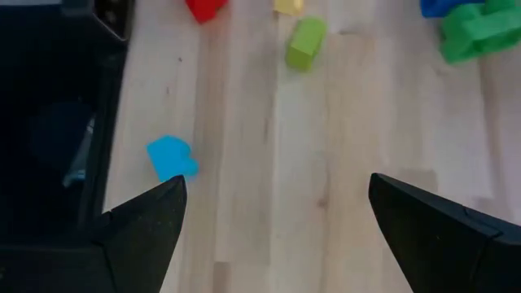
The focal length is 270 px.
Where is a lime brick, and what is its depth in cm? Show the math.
Position in the image: (305, 42)
Opposite edges: (294, 69), (315, 17)
Span in the image = sqrt((315 - 294)^2 + (69 - 17)^2) = 56 px
True span: about 4.4 cm
Distance from the camera = focal length * true span / span in the image = 270 * 4.4 / 56 = 21.2 cm
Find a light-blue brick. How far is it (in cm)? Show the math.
Position in the image: (172, 157)
Opposite edges: (154, 167), (191, 150)
Span in the image = sqrt((191 - 154)^2 + (167 - 150)^2) = 41 px
True span: about 3.2 cm
Distance from the camera = focal length * true span / span in the image = 270 * 3.2 / 41 = 21.1 cm
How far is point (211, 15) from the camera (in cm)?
24.6
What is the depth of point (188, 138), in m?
0.230
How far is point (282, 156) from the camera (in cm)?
22.4
